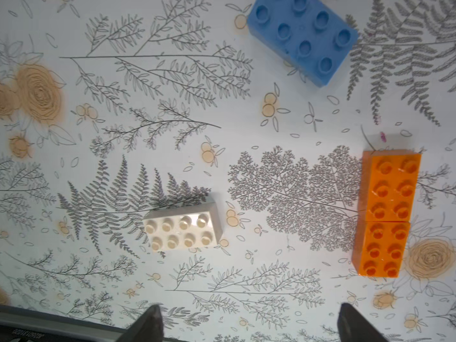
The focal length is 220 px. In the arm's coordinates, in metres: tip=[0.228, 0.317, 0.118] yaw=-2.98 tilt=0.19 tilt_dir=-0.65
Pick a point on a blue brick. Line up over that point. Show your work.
Blue brick: pixel (305, 32)
Spot straight below the gripper: (264, 212)
Offset right in the image ≈ 0.024 m
Offset up in the image ≈ 0.123 m
Image right, in the arm's axes = (cos(yaw), sin(yaw)) = (cos(-2.98), sin(-2.98)) = (-0.987, -0.161)
Image up, in the arm's axes = (-sin(yaw), cos(yaw)) = (0.161, -0.987)
Move = offset right · image right + offset up · image up = 0.024 · (-0.987, -0.161) + 0.123 · (0.161, -0.987) = (-0.004, -0.125) m
New position = tip + move = (0.228, 0.317) + (-0.004, -0.125) = (0.224, 0.192) m
Distance to move = √((-0.004)² + (-0.125)²) = 0.125 m
Lined up before the move (within 0.02 m)? 0.125 ≥ 0.02, so no
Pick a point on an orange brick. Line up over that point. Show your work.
Orange brick: pixel (380, 242)
Spot straight below the gripper: (264, 212)
Offset right in the image ≈ 0.092 m
Offset up in the image ≈ -0.011 m
Image right, in the arm's axes = (cos(yaw), sin(yaw)) = (cos(-2.98), sin(-2.98)) = (-0.987, -0.161)
Image up, in the arm's axes = (-sin(yaw), cos(yaw)) = (0.161, -0.987)
Move = offset right · image right + offset up · image up = 0.092 · (-0.987, -0.161) + (-0.011) · (0.161, -0.987) = (-0.093, -0.004) m
New position = tip + move = (0.228, 0.317) + (-0.093, -0.004) = (0.135, 0.313) m
Distance to move = √((-0.093)² + (-0.004)²) = 0.093 m
Lined up before the move (within 0.02 m)? 0.093 ≥ 0.02, so no
